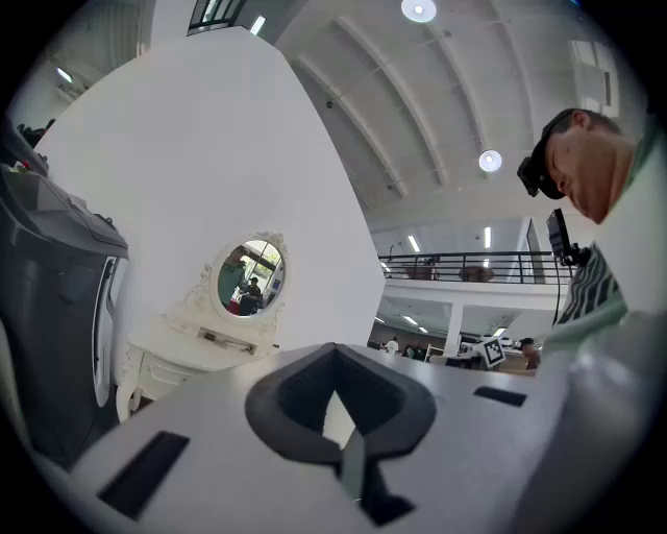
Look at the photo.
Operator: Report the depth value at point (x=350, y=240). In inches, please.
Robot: Approx. 69.3 in.
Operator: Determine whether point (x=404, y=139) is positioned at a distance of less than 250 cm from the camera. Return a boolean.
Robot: False
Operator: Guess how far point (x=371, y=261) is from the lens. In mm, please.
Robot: Approx. 2072 mm.
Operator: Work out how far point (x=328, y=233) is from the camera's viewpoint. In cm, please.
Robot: Approx. 152.2 cm.
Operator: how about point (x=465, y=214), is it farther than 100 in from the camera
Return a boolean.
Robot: True
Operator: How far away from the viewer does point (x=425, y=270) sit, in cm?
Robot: Approx. 410.2 cm.
